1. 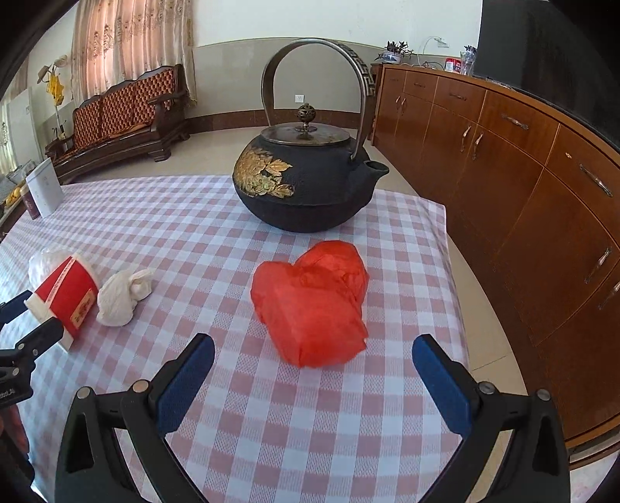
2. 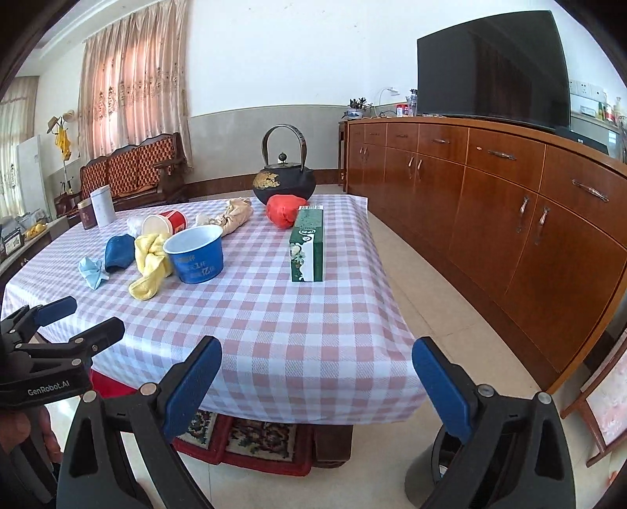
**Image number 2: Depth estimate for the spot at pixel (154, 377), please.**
20 centimeters.

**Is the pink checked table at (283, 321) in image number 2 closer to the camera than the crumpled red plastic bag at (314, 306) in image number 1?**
No.

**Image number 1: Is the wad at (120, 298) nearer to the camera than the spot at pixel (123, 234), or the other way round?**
The wad at (120, 298).

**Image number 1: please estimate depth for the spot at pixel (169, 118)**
148 centimeters.

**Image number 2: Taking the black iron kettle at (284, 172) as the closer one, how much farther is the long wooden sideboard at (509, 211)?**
14 centimeters.

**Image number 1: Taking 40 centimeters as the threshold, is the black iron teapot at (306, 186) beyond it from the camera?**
No.

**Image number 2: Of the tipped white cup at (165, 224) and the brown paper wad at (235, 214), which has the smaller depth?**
The tipped white cup.

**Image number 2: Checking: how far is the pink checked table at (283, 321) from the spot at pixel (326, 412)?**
10 centimeters.

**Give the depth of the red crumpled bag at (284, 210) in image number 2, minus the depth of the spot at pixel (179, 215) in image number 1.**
12 centimeters.

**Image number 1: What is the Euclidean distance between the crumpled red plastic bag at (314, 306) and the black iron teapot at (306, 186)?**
10 centimeters.

